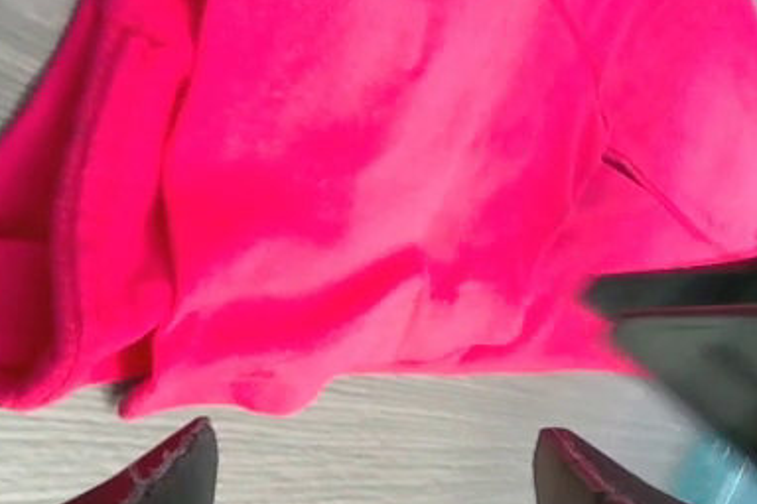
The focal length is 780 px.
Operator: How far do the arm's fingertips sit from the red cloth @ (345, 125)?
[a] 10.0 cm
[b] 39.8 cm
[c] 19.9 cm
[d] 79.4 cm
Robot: a
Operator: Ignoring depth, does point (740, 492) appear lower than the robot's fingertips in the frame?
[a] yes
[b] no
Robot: a
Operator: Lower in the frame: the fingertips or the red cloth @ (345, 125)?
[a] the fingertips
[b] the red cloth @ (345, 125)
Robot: a
